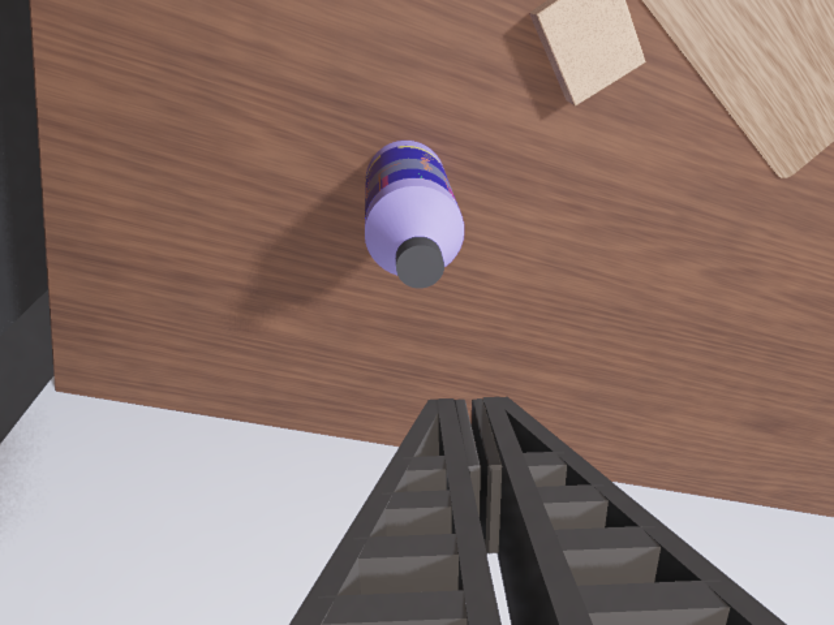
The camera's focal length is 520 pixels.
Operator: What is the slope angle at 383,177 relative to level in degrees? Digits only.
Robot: 90
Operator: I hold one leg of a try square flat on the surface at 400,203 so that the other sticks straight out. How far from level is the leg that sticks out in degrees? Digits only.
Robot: 34
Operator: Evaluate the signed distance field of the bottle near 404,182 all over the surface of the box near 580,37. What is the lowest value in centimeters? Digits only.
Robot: 11
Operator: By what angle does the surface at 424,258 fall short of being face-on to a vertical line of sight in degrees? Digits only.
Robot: 0
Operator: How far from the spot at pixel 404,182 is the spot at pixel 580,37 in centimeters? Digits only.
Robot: 17
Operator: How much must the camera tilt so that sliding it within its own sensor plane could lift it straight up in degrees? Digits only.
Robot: 56
